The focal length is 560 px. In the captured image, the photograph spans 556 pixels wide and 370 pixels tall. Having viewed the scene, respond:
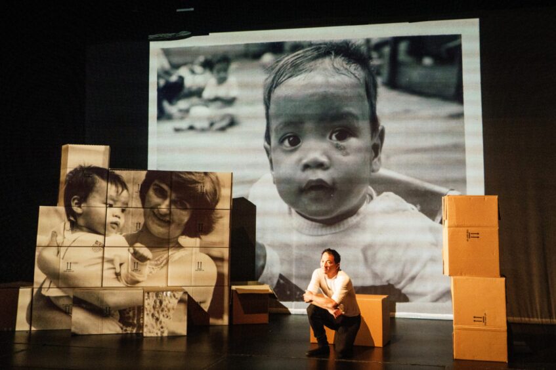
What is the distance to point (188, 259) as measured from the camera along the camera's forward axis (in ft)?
17.3

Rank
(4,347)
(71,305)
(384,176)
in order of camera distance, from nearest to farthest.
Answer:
(4,347), (71,305), (384,176)

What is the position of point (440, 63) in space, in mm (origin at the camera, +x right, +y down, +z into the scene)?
(1735, -1291, 5961)

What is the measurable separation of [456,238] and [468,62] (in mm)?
2505

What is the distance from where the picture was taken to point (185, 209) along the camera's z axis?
5.33m

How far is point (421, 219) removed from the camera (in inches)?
232

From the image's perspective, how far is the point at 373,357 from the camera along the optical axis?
4.04 meters

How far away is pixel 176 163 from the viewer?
6410 millimetres

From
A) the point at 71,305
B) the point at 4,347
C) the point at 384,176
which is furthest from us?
the point at 384,176

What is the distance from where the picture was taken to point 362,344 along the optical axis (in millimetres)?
4465

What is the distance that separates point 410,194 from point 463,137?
805 mm

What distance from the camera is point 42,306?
505 cm

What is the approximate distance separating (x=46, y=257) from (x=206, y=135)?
2.20 meters

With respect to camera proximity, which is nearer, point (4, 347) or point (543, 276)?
point (4, 347)

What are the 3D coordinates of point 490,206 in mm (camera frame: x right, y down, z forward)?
(1567, 163, 4133)

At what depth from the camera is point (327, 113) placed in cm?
611

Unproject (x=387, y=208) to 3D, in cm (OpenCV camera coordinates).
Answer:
(117, 25, 599)

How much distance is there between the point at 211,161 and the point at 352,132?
162 cm

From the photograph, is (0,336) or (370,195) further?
(370,195)

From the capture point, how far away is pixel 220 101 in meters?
6.39

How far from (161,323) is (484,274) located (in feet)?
8.68

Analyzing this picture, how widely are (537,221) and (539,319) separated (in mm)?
973
